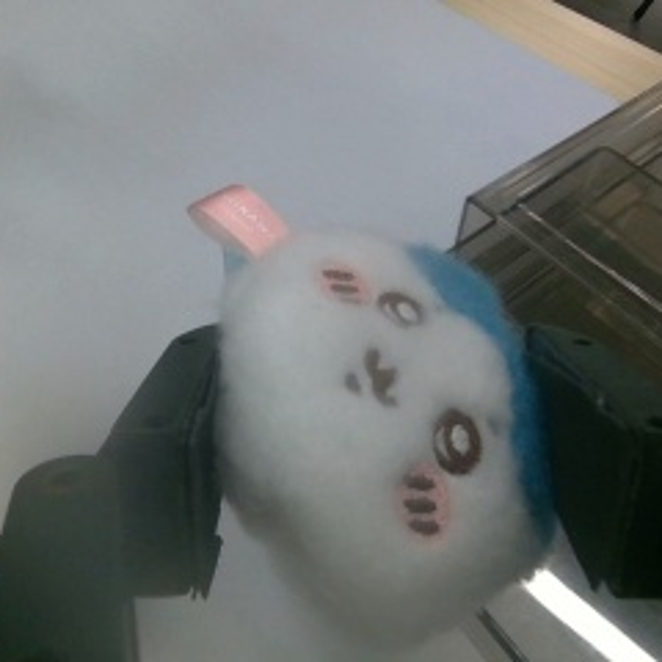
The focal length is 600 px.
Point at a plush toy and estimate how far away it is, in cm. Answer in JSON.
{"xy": [379, 442], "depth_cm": 8.0}
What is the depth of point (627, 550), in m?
0.071
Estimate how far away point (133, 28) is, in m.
0.425
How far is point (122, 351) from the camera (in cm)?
27.4
